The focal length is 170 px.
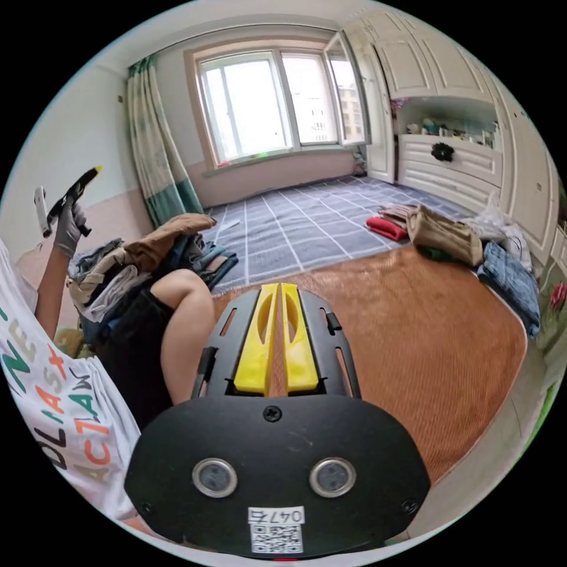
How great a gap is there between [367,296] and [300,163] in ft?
7.060

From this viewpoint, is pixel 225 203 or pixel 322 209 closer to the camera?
pixel 322 209

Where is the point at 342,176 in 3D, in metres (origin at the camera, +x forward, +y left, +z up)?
(2.056, -0.840, 1.647)

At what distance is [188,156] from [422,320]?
105.62 inches

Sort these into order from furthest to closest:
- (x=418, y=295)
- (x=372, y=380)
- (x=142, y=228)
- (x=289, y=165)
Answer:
(x=289, y=165)
(x=142, y=228)
(x=418, y=295)
(x=372, y=380)

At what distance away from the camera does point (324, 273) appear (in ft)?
2.171

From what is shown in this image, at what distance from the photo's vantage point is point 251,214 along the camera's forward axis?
4.598 ft

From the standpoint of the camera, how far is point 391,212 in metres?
0.807

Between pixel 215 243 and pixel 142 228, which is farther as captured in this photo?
pixel 142 228

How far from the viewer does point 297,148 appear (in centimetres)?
180.9

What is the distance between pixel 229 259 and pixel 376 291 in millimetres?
627

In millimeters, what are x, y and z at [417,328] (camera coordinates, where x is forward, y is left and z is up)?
(417, -411, -126)

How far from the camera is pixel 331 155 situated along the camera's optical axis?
183.5 centimetres

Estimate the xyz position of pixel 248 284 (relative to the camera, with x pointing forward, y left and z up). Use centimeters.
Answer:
(65.0, 14.7, 1.2)

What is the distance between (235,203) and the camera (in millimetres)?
1925

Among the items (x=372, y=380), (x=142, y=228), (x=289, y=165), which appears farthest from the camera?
(x=289, y=165)

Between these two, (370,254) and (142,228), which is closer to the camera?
(370,254)

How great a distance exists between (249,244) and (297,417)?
96.8cm

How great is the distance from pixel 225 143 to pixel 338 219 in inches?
78.80

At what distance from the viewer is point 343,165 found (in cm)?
195.2

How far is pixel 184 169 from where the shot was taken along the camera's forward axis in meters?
1.513

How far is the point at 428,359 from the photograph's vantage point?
1.084 ft

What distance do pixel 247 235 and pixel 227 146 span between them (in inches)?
70.60
